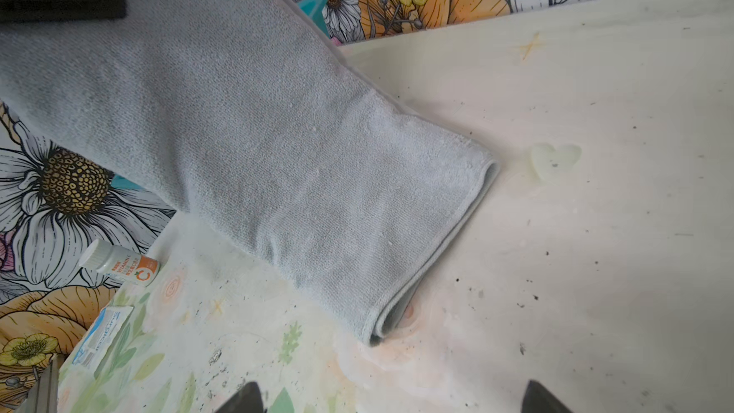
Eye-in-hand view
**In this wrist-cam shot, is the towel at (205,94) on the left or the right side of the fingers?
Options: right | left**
left

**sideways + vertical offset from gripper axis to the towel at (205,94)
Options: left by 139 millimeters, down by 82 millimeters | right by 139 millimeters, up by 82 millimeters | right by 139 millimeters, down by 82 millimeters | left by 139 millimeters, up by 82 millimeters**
left by 139 millimeters, up by 82 millimeters

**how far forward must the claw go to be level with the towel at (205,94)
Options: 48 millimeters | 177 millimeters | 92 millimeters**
177 millimeters

